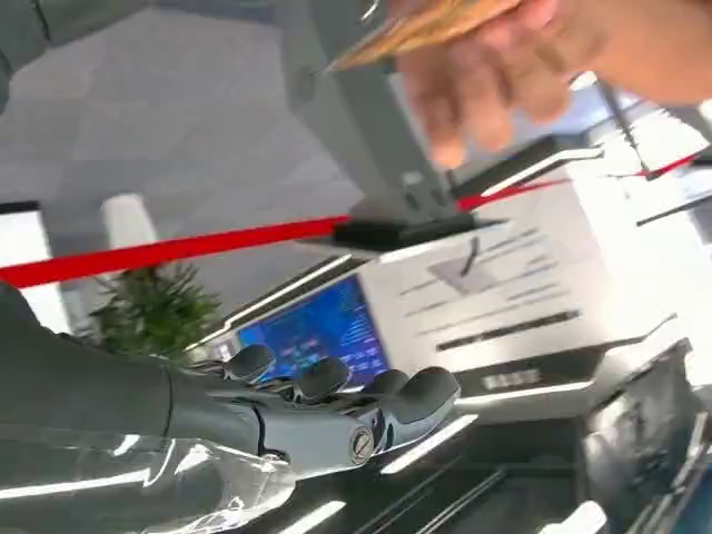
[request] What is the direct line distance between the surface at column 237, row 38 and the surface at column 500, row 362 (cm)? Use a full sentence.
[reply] The straight-line distance between the surface at column 237, row 38 and the surface at column 500, row 362 is 467.5 centimeters.
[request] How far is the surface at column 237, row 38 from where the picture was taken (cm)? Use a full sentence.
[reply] The estimated depth of the surface at column 237, row 38 from the camera is 178.0 centimeters.
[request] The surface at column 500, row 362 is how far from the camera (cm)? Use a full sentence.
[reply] Looking through the camera, the surface at column 500, row 362 is about 552.3 centimeters away.
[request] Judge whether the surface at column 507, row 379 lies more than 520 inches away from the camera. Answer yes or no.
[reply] no
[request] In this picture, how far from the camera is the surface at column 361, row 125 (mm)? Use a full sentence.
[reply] From the viewpoint of this photo, the surface at column 361, row 125 is 1175 millimeters away.
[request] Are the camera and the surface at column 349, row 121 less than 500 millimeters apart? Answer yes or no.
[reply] no
